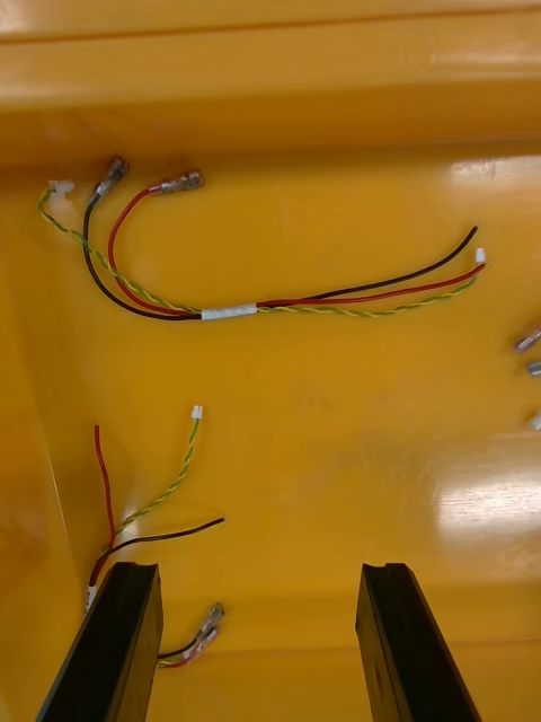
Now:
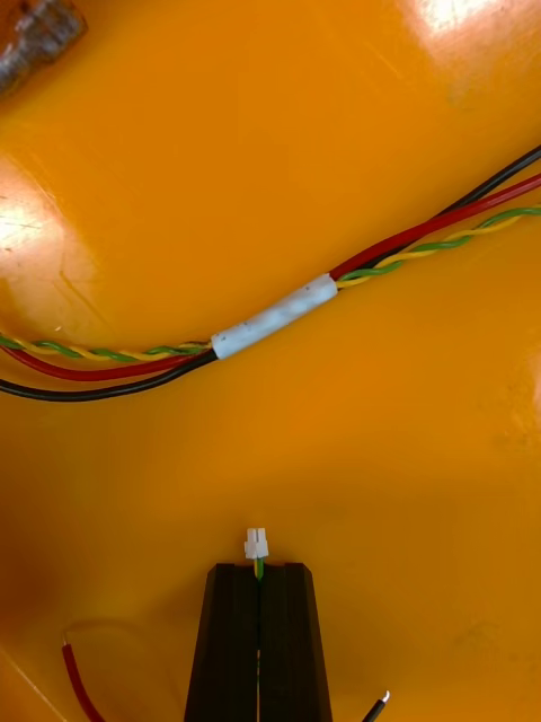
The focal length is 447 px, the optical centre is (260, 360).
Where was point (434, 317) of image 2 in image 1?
[290, 336]
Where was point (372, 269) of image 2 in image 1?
[272, 308]
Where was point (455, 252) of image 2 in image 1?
[306, 315]
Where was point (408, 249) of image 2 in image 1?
[288, 307]
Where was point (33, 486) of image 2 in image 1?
[97, 342]
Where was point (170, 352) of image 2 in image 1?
[183, 309]
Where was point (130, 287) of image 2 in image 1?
[178, 277]
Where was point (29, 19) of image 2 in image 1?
[186, 178]
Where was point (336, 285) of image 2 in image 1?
[256, 309]
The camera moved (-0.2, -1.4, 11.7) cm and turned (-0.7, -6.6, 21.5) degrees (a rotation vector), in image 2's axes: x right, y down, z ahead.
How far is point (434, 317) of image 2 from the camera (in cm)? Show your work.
In image 1: (290, 336)
Lens distortion: small
With the camera's turn undone = (290, 336) rotated by (0.7, 6.6, -21.5) degrees = (329, 311)
Parallax in x = 329 − 434 = -105 px
Pixels from centre = 329 − 260 = 69 px
Depth = (focal length × move right − pixels from centre × move ahead) / parallax = (447 × (-0.2) − 69 × 11.7) / (-105) = (-89.4 − 807.3) / (-105) = -896.7 / (-105) = 8.5 cm
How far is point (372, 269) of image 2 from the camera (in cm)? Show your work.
In image 1: (272, 308)
Lens distortion: small
With the camera's turn undone = (272, 308) rotated by (0.7, 6.6, -21.5) degrees = (302, 292)
Parallax in x = 302 − 372 = -70 px
Pixels from centre = 302 − 260 = 42 px
Depth = (focal length × move right − pixels from centre × move ahead) / parallax = (447 × (-0.2) − 42 × 11.7) / (-70) = (-89.4 − 491.4) / (-70) = -580.8 / (-70) = 8.3 cm
